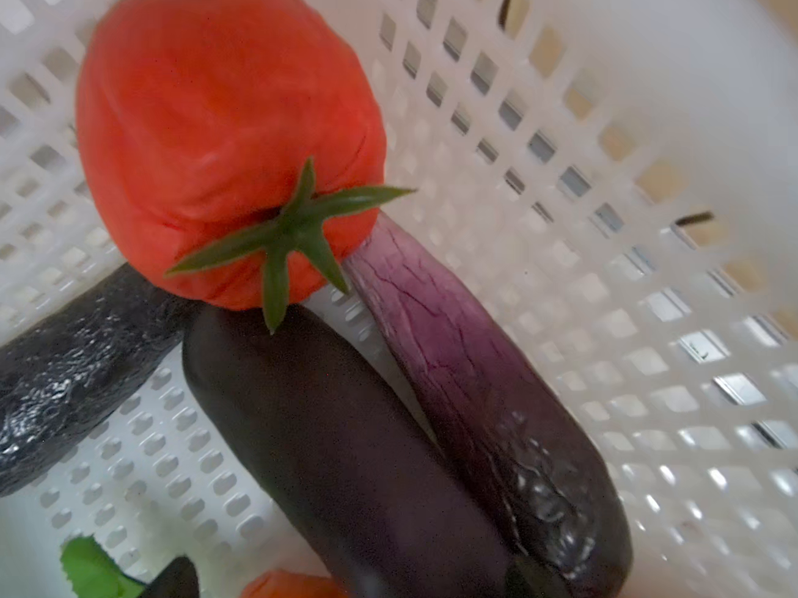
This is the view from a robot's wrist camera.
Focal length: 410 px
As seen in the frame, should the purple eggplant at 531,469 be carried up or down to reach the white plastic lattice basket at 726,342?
Up.
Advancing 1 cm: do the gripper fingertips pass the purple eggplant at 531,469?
No.
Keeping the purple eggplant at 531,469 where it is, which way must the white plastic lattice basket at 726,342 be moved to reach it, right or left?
Left.
